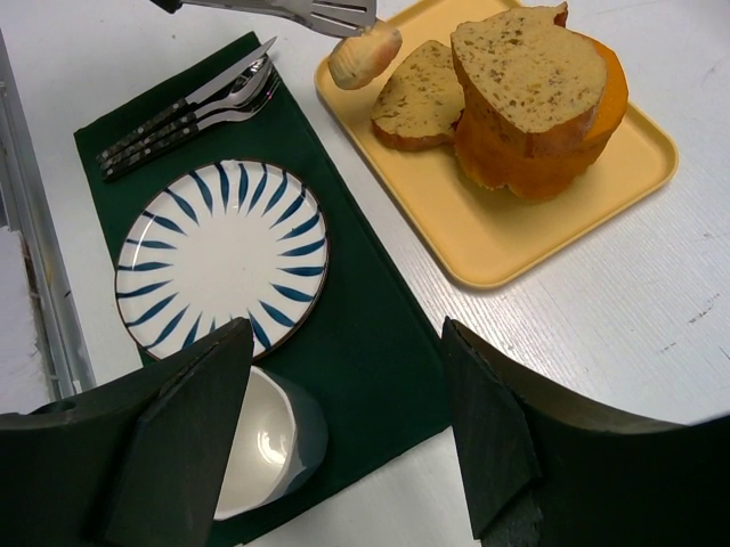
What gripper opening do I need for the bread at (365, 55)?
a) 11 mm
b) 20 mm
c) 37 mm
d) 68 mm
c

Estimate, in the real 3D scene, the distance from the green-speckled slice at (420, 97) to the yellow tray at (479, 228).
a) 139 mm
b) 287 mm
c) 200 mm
a

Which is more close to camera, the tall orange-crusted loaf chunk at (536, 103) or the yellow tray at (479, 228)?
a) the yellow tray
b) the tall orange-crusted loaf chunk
b

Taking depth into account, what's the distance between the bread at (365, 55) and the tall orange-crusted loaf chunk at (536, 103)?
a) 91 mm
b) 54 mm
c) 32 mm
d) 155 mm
d

